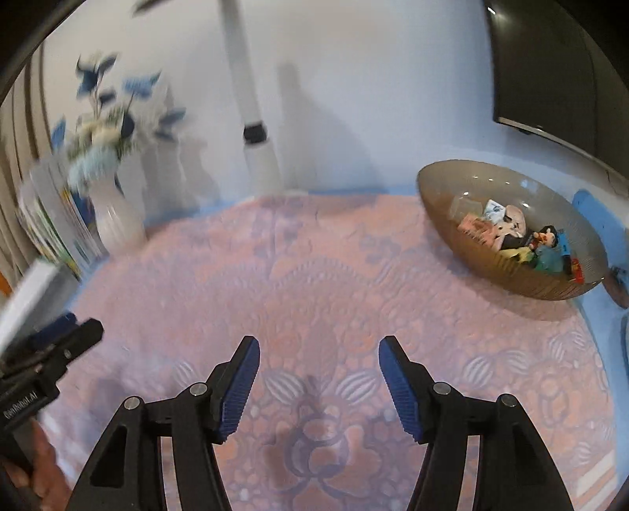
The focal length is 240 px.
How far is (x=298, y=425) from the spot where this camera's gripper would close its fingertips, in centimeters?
7.5

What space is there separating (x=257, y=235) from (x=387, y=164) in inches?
10.53

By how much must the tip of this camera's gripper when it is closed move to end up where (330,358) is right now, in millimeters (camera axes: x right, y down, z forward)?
(9, 29, 60)

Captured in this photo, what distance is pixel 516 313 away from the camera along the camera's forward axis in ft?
0.589

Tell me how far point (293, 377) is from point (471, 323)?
164mm

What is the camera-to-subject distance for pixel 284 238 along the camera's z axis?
0.302 metres

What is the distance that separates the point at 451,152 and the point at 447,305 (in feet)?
1.047

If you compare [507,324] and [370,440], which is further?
[507,324]

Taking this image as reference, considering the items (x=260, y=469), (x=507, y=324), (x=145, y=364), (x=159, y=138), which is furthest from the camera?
(x=159, y=138)

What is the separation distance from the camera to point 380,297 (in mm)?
227

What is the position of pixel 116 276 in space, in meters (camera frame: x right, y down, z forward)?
(-0.355, -0.002, 0.319)

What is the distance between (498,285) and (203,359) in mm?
309

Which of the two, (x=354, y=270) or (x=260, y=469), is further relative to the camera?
(x=354, y=270)

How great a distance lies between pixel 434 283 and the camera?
0.228 metres

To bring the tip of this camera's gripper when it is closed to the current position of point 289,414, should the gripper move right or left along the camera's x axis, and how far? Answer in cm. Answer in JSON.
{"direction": "left", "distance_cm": 2.2}

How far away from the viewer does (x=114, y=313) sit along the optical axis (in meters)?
0.255

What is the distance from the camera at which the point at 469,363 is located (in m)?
0.161

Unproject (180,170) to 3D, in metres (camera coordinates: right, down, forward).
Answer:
(-0.288, -0.227, 0.414)

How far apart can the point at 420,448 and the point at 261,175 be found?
0.379 meters

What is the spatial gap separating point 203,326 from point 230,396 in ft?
0.578

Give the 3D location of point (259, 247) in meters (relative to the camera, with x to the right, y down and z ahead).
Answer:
(-0.073, -0.039, 0.300)

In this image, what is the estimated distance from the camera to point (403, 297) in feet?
0.729

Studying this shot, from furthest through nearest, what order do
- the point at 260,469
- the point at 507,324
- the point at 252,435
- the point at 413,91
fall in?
the point at 413,91 → the point at 507,324 → the point at 252,435 → the point at 260,469

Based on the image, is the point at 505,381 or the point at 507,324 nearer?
the point at 505,381

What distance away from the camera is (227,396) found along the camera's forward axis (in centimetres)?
7.4

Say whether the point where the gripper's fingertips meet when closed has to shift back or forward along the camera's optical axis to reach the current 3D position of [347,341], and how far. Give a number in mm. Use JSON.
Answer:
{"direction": "forward", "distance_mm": 69}

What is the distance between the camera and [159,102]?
0.300m
